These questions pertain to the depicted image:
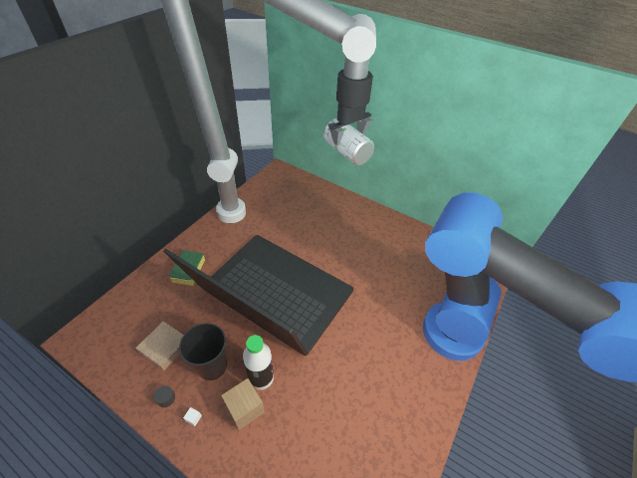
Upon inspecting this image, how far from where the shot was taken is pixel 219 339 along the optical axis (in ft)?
2.52

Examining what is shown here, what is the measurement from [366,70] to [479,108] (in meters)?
0.28

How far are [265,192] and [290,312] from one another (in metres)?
0.46

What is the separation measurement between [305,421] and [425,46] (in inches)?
32.94

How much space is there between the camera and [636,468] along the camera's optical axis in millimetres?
1254

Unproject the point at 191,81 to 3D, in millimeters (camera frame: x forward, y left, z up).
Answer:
(791, 273, 340)

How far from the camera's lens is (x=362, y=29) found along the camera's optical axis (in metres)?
0.68

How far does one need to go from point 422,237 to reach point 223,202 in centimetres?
58.9

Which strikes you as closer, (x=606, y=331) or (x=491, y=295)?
(x=606, y=331)

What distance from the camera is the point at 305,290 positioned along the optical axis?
3.044 feet

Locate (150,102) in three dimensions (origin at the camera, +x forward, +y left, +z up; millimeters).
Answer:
(998, 456, 372)

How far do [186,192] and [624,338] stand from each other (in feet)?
3.94

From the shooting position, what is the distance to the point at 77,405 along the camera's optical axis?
4.385 feet

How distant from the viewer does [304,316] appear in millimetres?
877

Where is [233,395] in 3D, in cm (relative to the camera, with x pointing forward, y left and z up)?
(70.5, 16.3, -30.1)

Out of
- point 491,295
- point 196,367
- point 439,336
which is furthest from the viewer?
point 439,336

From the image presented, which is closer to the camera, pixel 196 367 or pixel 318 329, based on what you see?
pixel 196 367

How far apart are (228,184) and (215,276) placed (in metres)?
0.25

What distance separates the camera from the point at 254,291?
3.013 feet

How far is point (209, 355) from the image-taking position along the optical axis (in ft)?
2.67

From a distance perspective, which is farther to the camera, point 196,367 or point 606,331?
point 196,367

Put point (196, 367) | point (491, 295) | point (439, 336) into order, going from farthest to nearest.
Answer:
point (439, 336) → point (491, 295) → point (196, 367)

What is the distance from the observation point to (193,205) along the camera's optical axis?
52.22 inches
